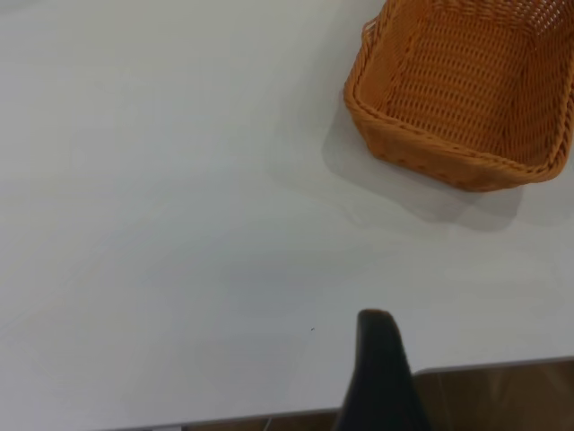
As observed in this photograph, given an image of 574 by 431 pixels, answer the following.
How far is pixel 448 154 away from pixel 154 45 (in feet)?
1.17

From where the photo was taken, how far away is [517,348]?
48.1 cm

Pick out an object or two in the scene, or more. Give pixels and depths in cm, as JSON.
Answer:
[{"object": "brown basket", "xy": [462, 99], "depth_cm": 58.8}]

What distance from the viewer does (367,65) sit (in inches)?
19.58

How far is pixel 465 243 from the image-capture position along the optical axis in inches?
20.68

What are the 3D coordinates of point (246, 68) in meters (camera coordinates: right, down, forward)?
(-0.052, -0.170, 0.611)

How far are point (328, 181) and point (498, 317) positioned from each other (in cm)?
20.1

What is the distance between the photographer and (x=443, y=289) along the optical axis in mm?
502

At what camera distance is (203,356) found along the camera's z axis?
46.0 centimetres

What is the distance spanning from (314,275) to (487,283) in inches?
6.27

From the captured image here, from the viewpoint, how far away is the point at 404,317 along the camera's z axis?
48.7 centimetres

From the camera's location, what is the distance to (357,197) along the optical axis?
541mm

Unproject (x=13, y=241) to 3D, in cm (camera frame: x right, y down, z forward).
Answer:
(-25.1, 1.8, 49.8)

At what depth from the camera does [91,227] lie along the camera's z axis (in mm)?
509

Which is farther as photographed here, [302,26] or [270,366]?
[302,26]
